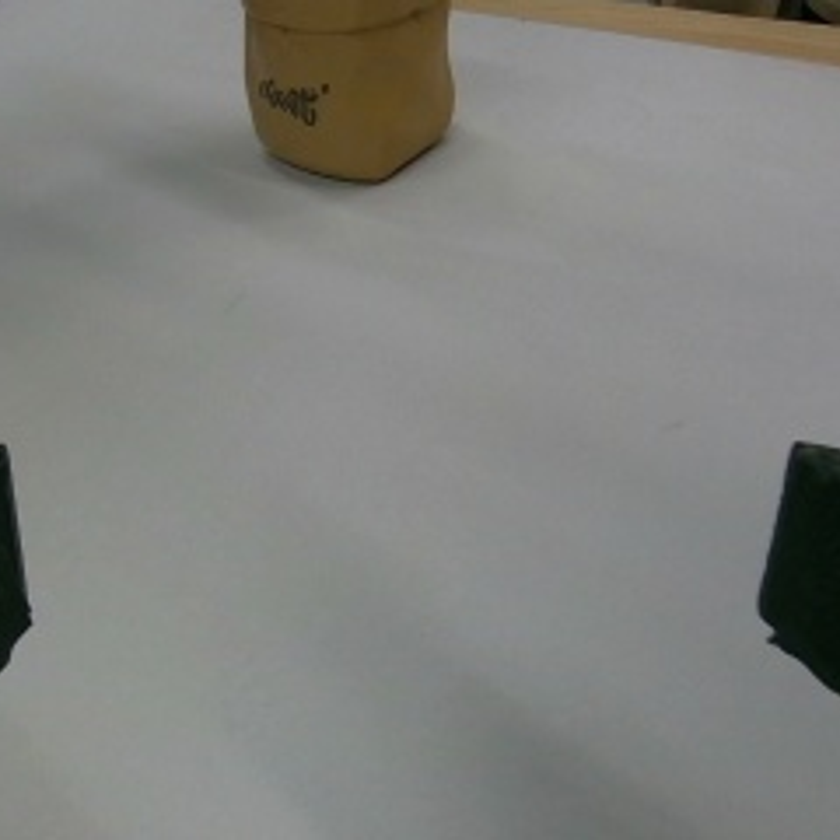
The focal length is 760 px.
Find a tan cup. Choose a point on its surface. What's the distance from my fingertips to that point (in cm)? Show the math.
Where the fingertips would meet: pixel (380, 463), depth ≈ 11.2 cm
Tan cup: pixel (351, 85), depth ≈ 27.1 cm
Ahead = object depth − fingertip depth = 27.1 − 11.2 = 15.9 cm
Right of the fingertips ≈ 0.2 cm
Down from the fingertips ≈ -12.6 cm
Straight-line distance = √(ahead² + right² + down²) = √(15.9² + 0.2² + (-12.6)²) = 20.3 cm
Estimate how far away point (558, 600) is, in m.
0.162
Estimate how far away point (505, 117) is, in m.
0.322
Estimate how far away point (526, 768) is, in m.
0.139
